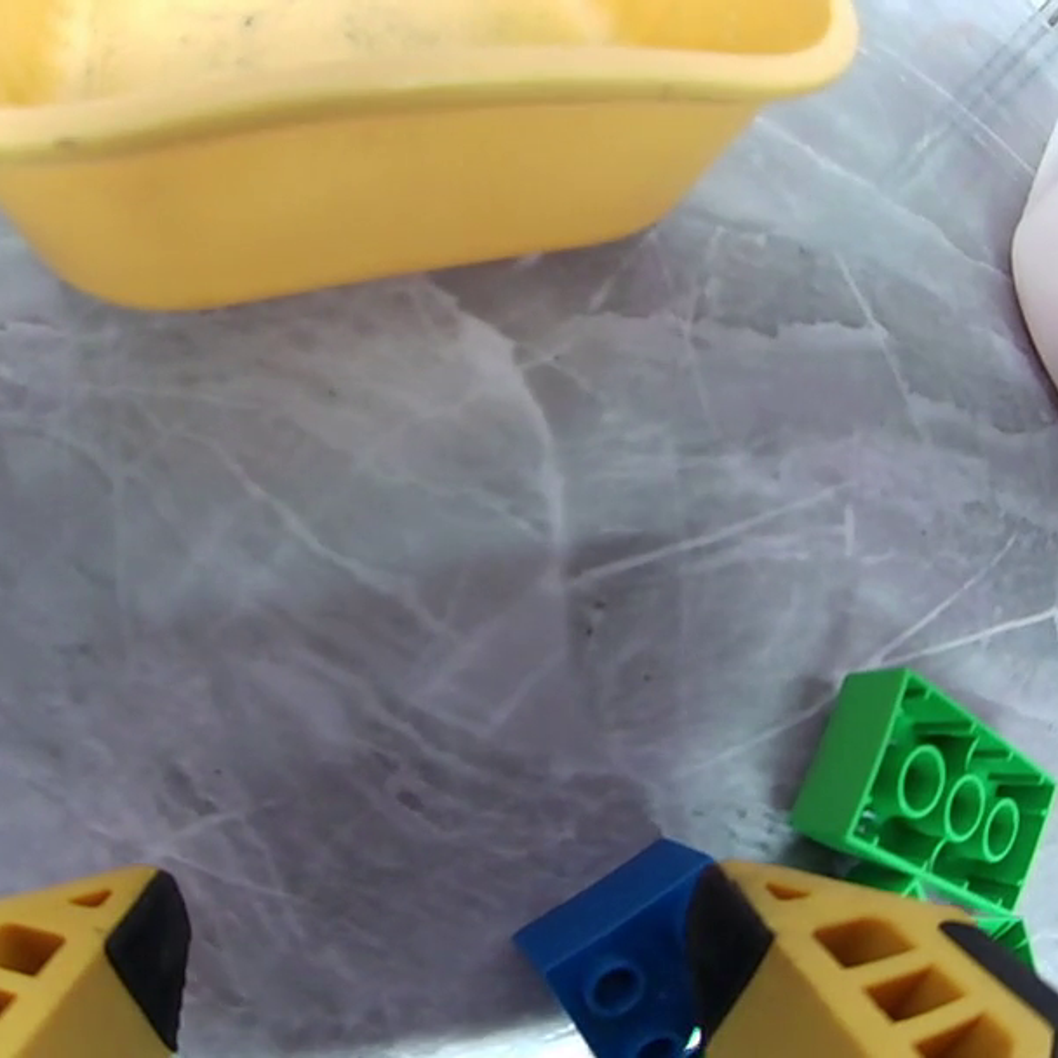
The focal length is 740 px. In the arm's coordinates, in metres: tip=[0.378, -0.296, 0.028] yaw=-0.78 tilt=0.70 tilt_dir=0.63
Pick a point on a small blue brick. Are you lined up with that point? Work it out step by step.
Small blue brick: at (618, 966)
Spot straight below the gripper: (438, 869)
Gap right in the picture ≈ 0.024 m
Gap up in the picture ≈ -0.013 m
Picture right, in the arm's axes = (cos(yaw), sin(yaw)) = (cos(-0.78), sin(-0.78)) = (0.711, -0.703)
Picture up, in the arm's axes = (-sin(yaw), cos(yaw)) = (0.703, 0.711)
Move = gap right · picture right + gap up · picture up = 0.024 · (0.711, -0.703) + (-0.013) · (0.703, 0.711) = (0.008, -0.026) m
Goal = tip + move = (0.378, -0.296) + (0.008, -0.026) = (0.386, -0.322) m
Length of the move = √(0.008² + (-0.026)²) = 0.027 m
Lined up (within 0.02 m)? 0.027 ≥ 0.02, so no
